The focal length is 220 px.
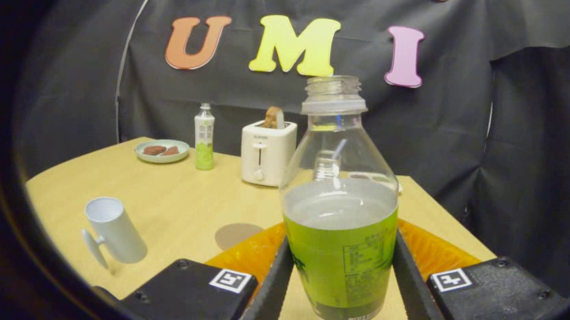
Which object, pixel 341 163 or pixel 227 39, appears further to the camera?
pixel 227 39

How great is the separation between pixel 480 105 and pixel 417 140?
34.3 cm

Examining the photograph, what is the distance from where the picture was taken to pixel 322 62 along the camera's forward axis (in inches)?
30.25

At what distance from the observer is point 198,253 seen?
30.9cm

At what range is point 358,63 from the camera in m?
0.734

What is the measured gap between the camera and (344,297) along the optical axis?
10.2 cm

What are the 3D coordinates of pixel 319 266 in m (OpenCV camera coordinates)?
(0.013, 0.064, 0.101)

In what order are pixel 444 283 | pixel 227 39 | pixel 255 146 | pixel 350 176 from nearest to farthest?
1. pixel 444 283
2. pixel 350 176
3. pixel 255 146
4. pixel 227 39

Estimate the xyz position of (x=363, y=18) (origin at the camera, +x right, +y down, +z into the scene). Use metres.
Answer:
(0.281, -0.664, 0.678)

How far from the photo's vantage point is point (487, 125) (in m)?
0.616

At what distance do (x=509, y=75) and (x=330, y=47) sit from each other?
2.532ft

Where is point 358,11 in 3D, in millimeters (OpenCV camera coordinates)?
(260, -705, 674)

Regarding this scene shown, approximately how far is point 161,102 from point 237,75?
0.422 metres

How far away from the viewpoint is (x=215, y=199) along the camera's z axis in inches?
19.91

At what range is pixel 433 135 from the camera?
72.7 cm

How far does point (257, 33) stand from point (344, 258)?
0.957 meters

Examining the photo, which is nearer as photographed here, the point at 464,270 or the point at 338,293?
the point at 464,270

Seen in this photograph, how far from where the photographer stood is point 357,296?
0.102 meters

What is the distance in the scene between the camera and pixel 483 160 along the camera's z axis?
655 mm

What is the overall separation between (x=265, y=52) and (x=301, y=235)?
881 millimetres

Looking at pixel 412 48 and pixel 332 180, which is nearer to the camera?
pixel 332 180

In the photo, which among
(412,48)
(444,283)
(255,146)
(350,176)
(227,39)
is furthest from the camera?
(227,39)

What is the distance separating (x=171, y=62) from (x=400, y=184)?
44.38 inches
